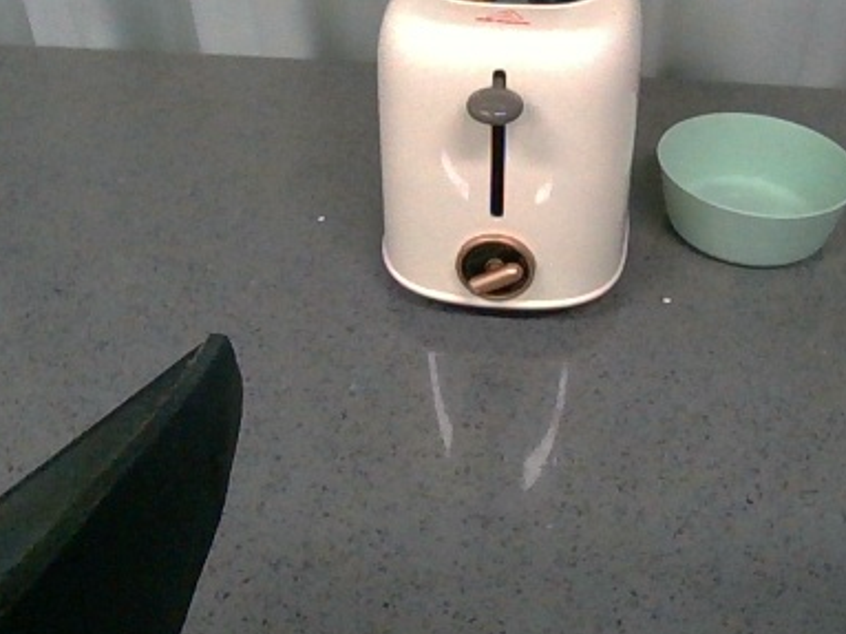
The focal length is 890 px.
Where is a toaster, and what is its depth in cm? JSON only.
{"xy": [509, 96], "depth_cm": 37.3}
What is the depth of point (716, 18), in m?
0.702
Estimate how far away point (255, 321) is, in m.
0.463
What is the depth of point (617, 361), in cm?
44.4
